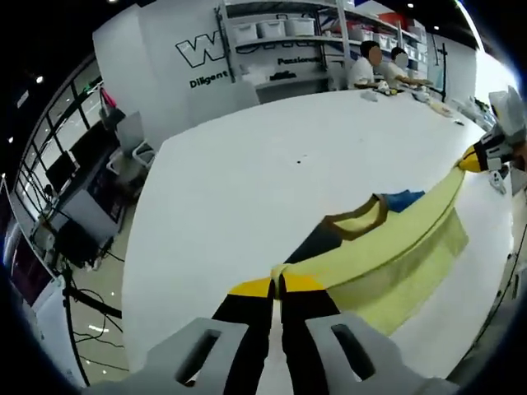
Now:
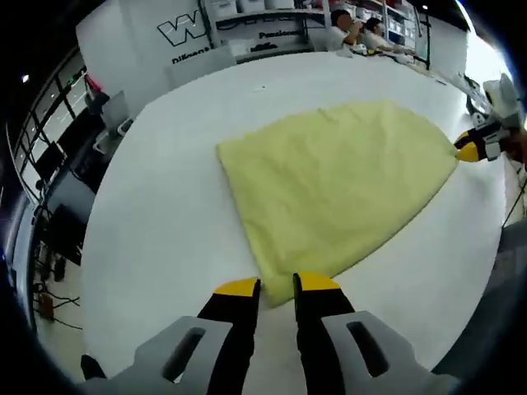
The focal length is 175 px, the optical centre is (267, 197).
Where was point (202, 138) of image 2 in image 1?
[241, 242]
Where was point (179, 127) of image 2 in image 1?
[210, 209]
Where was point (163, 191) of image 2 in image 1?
[211, 303]
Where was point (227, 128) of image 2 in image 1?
[268, 234]
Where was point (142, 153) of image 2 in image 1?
[172, 234]
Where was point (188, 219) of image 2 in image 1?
hidden
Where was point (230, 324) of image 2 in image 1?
on the gripper
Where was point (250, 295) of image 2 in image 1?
on the gripper
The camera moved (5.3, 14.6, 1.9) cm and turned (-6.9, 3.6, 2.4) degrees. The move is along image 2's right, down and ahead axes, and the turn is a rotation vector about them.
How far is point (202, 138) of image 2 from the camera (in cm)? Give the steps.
Match in image 1: (241, 242)
Lens distortion: too large to triangulate
Estimated depth ≈ 27.7 cm
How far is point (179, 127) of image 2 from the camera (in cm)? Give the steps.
Match in image 1: (210, 209)
Lens distortion: too large to triangulate
Estimated depth ≈ 33.6 cm
